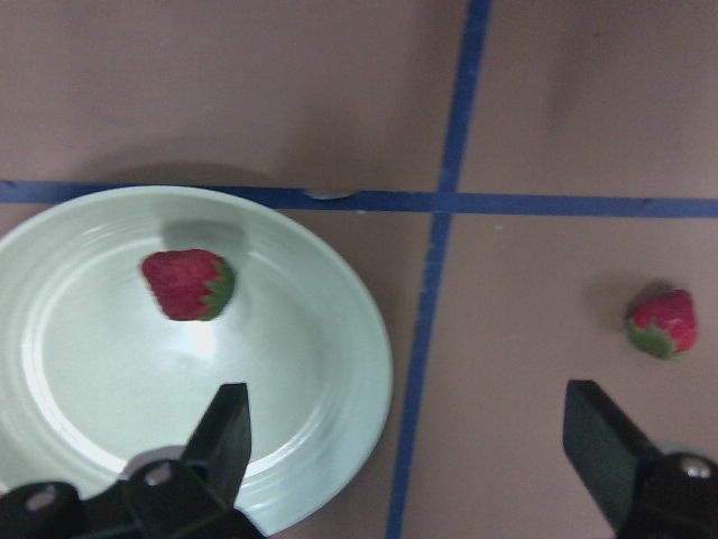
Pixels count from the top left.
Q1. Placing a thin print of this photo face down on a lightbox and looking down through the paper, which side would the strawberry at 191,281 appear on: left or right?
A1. right

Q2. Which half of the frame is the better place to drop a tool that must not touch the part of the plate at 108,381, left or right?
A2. right

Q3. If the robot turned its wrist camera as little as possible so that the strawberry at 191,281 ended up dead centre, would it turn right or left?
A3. left

